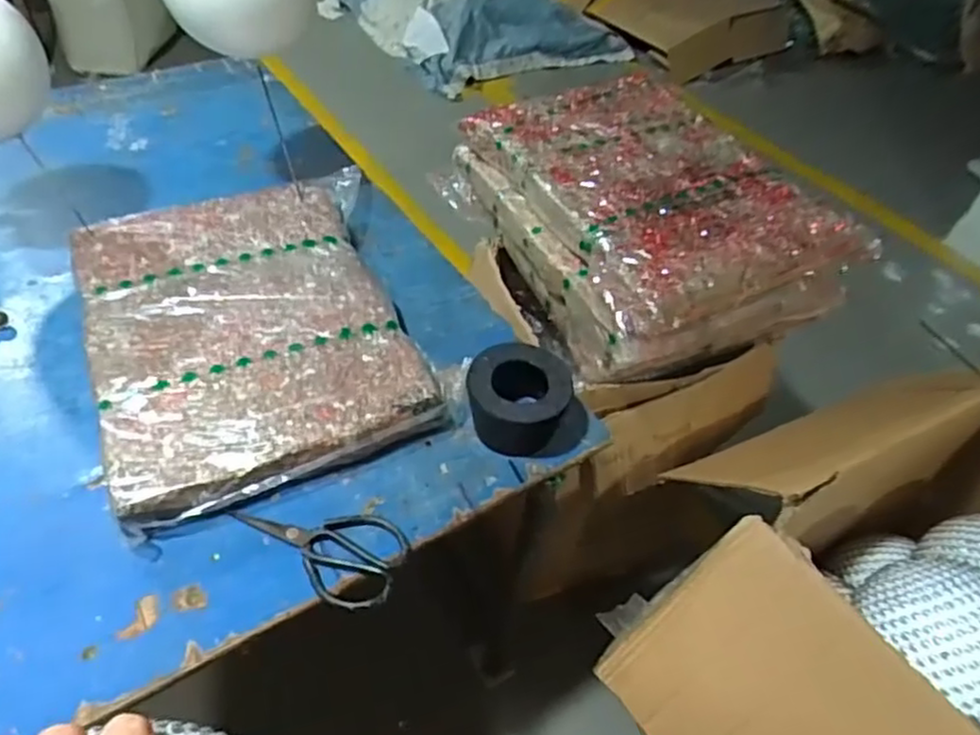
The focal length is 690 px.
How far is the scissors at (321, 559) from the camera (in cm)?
68.1
